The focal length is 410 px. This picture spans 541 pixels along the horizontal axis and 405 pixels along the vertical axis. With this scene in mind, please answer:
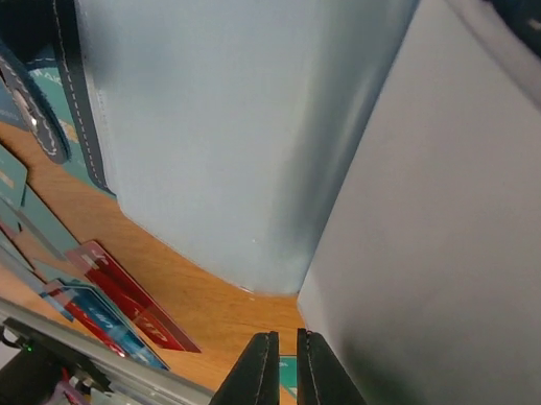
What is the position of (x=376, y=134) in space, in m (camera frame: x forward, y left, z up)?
(0.070, -0.018, 0.012)

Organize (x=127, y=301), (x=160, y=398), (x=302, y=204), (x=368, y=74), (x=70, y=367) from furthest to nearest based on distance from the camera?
(x=70, y=367) → (x=160, y=398) → (x=127, y=301) → (x=302, y=204) → (x=368, y=74)

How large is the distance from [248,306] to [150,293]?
7.1 cm

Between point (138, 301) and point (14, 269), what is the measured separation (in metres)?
0.185

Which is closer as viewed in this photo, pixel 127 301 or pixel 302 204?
pixel 302 204

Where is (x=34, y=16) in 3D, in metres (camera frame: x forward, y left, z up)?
(0.099, 0.056, 0.044)

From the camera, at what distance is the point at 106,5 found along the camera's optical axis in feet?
0.272

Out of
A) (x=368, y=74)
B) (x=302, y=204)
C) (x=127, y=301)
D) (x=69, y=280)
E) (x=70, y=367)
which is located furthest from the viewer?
(x=70, y=367)

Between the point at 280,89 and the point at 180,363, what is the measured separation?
0.239 metres

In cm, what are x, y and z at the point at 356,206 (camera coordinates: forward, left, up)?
(8.3, -1.8, -0.1)

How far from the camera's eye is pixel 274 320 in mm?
158

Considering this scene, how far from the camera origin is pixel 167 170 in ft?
0.348

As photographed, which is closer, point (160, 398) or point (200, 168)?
point (200, 168)

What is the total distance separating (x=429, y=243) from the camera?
75 millimetres

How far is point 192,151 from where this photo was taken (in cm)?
9.5

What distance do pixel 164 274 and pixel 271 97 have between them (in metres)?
0.131

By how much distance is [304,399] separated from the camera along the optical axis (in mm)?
69

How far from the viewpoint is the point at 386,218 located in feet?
0.258

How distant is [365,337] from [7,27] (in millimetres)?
110

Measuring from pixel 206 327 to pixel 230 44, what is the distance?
15.9cm

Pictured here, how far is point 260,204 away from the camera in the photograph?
9.4 centimetres

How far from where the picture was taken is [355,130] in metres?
0.072

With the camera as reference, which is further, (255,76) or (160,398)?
(160,398)
